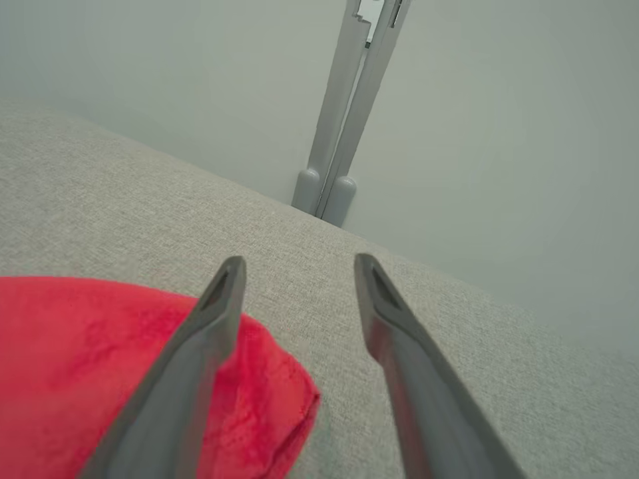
The grey metal post at x=341, y=113 is less than 30 cm from camera, true? (Y/N) -> N.
The spot at pixel x=470, y=259 is less than 80 cm from camera, true? (Y/N) -> Y.
The spot at pixel x=264, y=157 is less than 30 cm from camera, true? (Y/N) -> N.
The spot at pixel x=337, y=326 is less than 50 cm from camera, true? (Y/N) -> Y.
The spot at pixel x=346, y=329 is less than 50 cm from camera, true? (Y/N) -> Y.
The spot at pixel x=72, y=211 is less than 50 cm from camera, true? (Y/N) -> Y.
